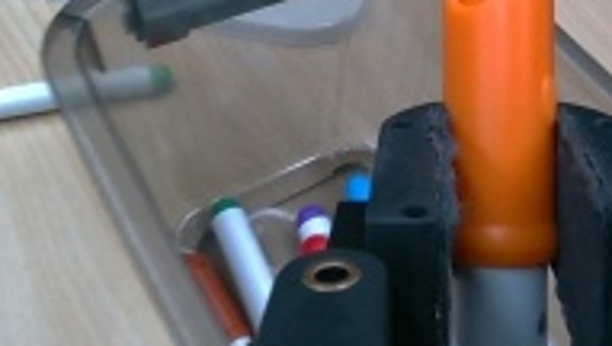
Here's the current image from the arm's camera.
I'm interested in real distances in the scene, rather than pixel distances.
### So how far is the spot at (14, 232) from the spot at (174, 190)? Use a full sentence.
The straight-line distance between the spot at (14, 232) and the spot at (174, 190) is 6.9 cm.

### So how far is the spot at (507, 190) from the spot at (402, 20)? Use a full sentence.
The straight-line distance between the spot at (507, 190) and the spot at (402, 20) is 22.2 cm.

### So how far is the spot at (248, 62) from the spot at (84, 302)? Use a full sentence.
The straight-line distance between the spot at (248, 62) and the spot at (84, 302) is 12.2 cm.

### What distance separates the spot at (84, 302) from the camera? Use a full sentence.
Measured from the camera, the spot at (84, 302) is 32.1 cm away.

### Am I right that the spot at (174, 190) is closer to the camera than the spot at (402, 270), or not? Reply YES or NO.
NO

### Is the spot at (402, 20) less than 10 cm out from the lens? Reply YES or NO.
NO

